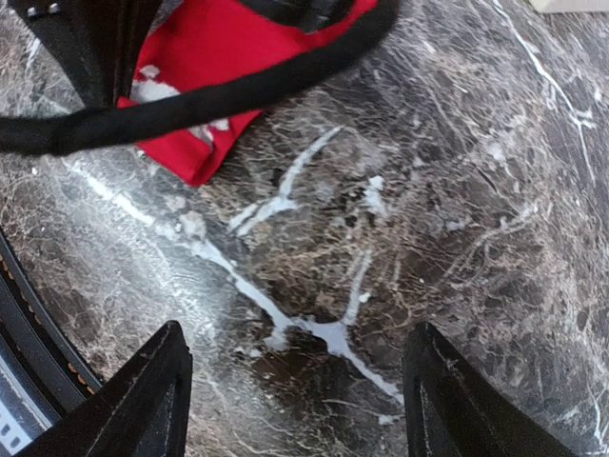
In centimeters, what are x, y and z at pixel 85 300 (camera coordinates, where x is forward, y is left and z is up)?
(14.2, 10.8, -3.7)

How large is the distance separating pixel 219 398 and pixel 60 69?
0.673 feet

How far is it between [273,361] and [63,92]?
0.187 m

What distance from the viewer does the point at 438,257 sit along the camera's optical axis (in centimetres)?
15.1

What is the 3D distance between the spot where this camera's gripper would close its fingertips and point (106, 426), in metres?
0.051

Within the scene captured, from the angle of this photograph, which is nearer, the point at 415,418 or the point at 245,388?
the point at 415,418

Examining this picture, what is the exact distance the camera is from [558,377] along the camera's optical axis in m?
0.155

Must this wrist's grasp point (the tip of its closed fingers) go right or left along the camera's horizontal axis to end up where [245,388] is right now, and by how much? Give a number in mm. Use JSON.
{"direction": "left", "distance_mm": 25}

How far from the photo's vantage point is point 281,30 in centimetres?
13.9

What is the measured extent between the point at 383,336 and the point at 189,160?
0.123 m

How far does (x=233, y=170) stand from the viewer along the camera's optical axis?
0.483 ft

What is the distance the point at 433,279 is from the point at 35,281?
0.213m

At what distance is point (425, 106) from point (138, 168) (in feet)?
0.488

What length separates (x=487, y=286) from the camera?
153 mm

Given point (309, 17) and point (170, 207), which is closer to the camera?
point (309, 17)

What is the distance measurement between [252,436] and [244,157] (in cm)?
14.0

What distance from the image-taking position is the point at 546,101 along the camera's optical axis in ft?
0.518

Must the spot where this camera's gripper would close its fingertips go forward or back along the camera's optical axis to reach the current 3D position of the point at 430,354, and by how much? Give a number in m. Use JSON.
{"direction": "back", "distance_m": 0.017}

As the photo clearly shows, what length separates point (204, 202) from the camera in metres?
0.146

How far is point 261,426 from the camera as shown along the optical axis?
0.475ft

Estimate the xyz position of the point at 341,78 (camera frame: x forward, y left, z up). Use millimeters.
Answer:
(151, -23, 76)

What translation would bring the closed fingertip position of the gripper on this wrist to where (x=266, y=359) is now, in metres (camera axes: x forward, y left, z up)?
(0.065, 0.014, -0.032)

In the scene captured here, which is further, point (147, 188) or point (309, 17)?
point (147, 188)

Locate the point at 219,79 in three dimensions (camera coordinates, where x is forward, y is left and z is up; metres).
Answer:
(0.142, 0.036, 0.072)

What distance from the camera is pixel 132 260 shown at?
5.66 inches
